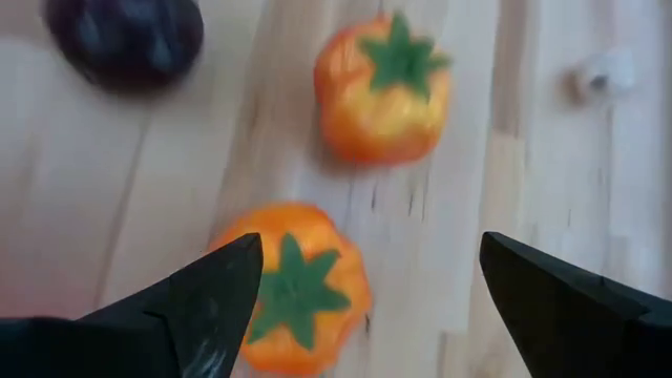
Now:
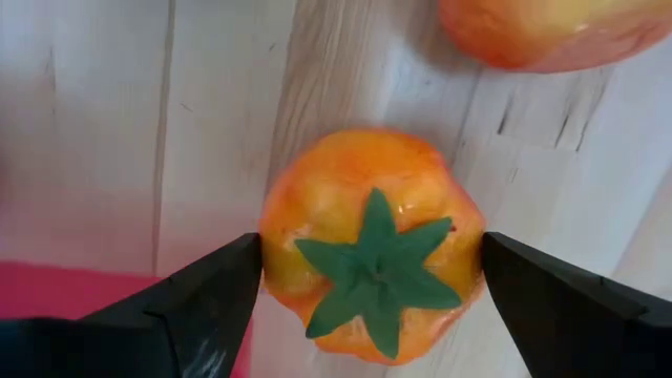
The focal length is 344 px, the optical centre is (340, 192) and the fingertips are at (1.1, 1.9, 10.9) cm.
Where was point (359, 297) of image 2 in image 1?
[282, 308]
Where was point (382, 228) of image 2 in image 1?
[295, 257]
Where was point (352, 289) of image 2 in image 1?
[276, 301]
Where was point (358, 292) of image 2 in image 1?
[281, 304]
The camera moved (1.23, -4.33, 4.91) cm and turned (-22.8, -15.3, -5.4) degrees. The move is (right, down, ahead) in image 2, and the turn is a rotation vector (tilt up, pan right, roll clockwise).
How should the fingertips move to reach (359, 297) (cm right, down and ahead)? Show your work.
In image 1: (282, 308)
Lens distortion: small
Without the rotation = (282, 308) rotated by (22.8, 15.3, 5.4) degrees = (372, 165)
Disparity in y = 165 - 297 = -132 px
Pixels from centre = 165 - 192 = -27 px
Depth = (focal length * move down - pixels from centre * move ahead) / disparity = (344 * (-4.33) - (-27) * 4.91) / (-132) = (-1489.52 - (-132.57)) / (-132) = -1356.95 / (-132) = 10.3 cm
Right of the camera = (x - centre x) * depth / focal length = (359 - 340) * 10.3 / 344 = 0.6 cm
Down from the camera = (y - centre y) * depth / focal length = (297 - 192) * 10.3 / 344 = 3.1 cm
Offset = (right, down, depth) - fingertips = (0.6, 3.1, 10.3) - (1.1, 1.9, 10.9) = (-0.5, 1.2, -0.6) cm
Would closing now pinch that exact spot? maybe
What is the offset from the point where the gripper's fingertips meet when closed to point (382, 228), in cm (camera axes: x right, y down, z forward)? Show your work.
In image 1: (295, 257)
Lens distortion: small
Without the rotation = (295, 257) rotated by (22.8, 15.3, 5.4) degrees = (389, 117)
Disparity in y = 117 - 228 = -111 px
Pixels from centre = 117 - 192 = -75 px
Depth = (focal length * move down - pixels from centre * move ahead) / disparity = (344 * (-4.33) - (-75) * 4.91) / (-111) = (-1489.52 - (-368.25)) / (-111) = -1121.27 / (-111) = 10.1 cm
Right of the camera = (x - centre x) * depth / focal length = (382 - 340) * 10.1 / 344 = 1.2 cm
Down from the camera = (y - centre y) * depth / focal length = (228 - 192) * 10.1 / 344 = 1.1 cm
Offset = (right, down, depth) - fingertips = (1.2, 1.1, 10.1) - (1.1, 1.9, 10.9) = (0.1, -0.8, -0.8) cm
Would closing now pinch that exact spot? maybe
